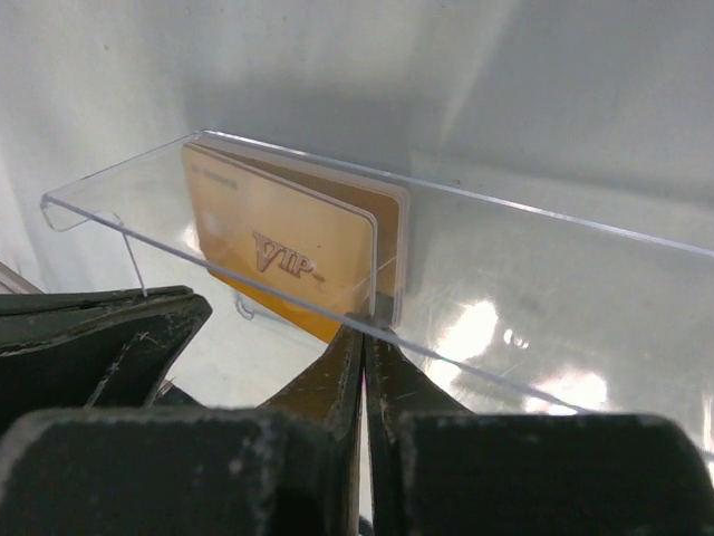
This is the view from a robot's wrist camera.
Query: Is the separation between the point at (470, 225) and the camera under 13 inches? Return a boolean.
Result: True
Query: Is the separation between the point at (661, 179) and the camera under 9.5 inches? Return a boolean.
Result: True
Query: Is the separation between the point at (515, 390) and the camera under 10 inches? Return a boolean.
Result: True
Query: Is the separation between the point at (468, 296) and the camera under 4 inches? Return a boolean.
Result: False
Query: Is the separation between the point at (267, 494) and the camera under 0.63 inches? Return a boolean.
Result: False
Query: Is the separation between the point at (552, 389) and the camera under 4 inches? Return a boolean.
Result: False
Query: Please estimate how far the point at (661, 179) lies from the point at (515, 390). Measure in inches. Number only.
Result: 3.4
